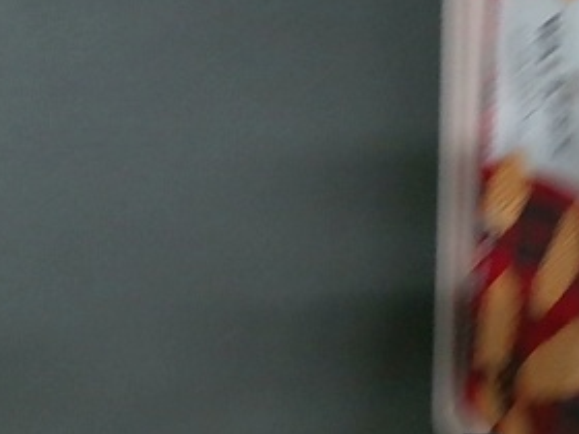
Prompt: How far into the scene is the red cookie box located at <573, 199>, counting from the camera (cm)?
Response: 28.6 cm

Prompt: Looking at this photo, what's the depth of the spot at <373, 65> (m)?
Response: 0.361 m

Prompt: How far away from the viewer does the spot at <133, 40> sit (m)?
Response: 0.354 m

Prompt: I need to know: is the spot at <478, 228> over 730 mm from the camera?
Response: no

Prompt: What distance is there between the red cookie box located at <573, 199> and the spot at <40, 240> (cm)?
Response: 23.3 cm

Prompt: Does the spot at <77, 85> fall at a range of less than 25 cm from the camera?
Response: no

